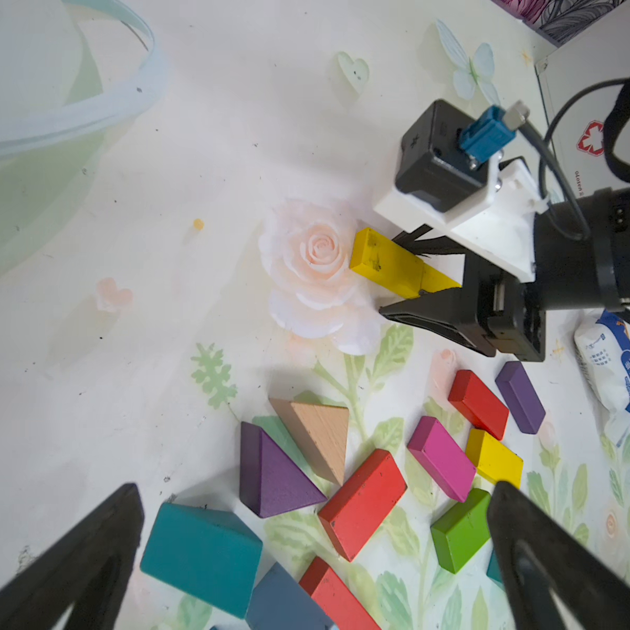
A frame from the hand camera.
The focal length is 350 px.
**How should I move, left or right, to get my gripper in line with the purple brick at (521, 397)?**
Right.

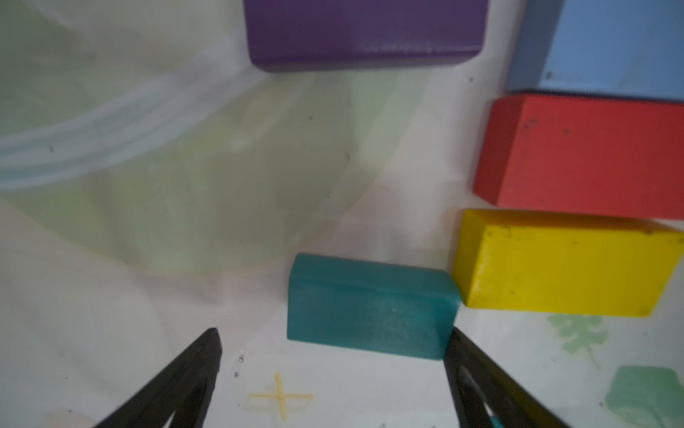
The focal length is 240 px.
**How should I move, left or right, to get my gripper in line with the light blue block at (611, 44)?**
Right.

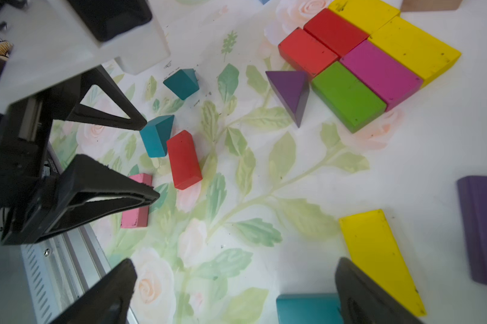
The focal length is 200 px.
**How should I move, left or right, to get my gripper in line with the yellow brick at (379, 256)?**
Right.

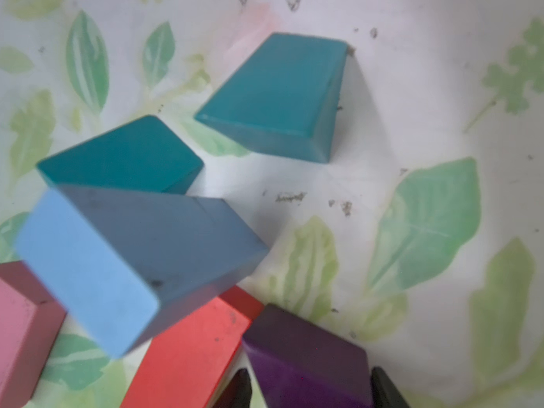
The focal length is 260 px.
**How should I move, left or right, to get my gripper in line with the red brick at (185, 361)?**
Left.

